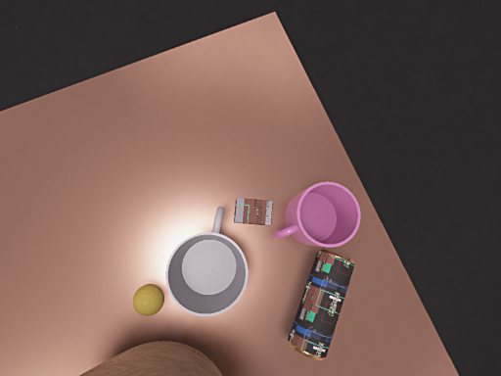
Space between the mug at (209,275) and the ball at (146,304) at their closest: 25 mm
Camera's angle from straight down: 10°
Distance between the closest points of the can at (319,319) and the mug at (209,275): 90 mm
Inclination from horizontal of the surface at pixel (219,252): 0°
